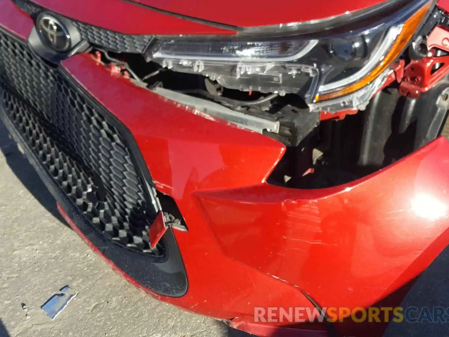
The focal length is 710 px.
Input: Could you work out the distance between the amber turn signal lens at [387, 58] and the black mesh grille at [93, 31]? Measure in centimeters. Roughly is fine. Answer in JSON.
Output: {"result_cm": 75}
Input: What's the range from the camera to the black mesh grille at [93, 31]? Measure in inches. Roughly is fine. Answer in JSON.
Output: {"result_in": 72}
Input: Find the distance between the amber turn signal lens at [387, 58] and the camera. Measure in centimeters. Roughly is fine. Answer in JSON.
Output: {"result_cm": 171}
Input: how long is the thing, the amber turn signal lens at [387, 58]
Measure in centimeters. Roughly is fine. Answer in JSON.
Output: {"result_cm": 38}
